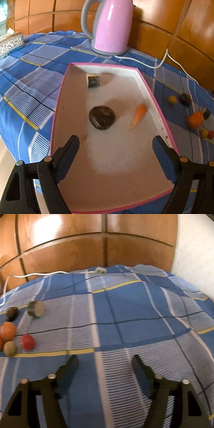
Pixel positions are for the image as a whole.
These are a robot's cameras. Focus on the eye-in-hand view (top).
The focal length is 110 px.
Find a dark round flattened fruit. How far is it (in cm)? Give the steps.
Pixel: (101, 118)
Opposite edges: (92, 124), (111, 109)
Size in pixels = √((111 - 92)² + (124 - 109)²) = 24 px
True size ≈ 4.1 cm
Distance from the camera = focal length · true size / size in pixels = 110 · 4.1 / 24 = 18.8 cm
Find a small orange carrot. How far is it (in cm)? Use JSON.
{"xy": [139, 115], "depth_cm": 20.2}
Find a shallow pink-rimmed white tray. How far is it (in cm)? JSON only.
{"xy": [152, 99], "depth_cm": 22.7}
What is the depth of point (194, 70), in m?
0.46
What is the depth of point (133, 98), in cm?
25.2
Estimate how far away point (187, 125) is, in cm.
24.8
